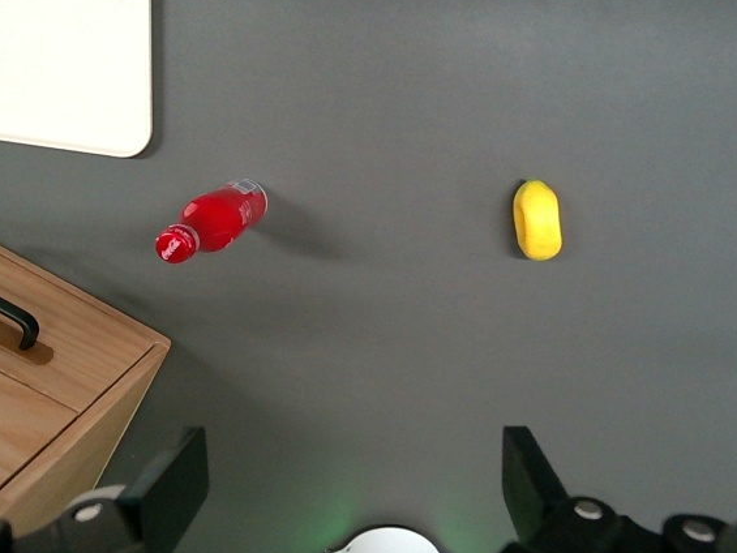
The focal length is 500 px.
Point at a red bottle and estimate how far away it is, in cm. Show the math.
Pixel: (219, 214)
Edge pixels: (198, 197), (223, 247)
Apparent span = √((223 - 198)² + (247 - 197)²) = 56 px
Real span ≈ 5.1 cm
Depth = focal length × real span / apparent span = 500 × 5.1 / 56 = 45.5 cm
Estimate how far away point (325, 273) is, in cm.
58.0
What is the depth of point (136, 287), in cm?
59.3
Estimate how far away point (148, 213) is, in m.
0.563
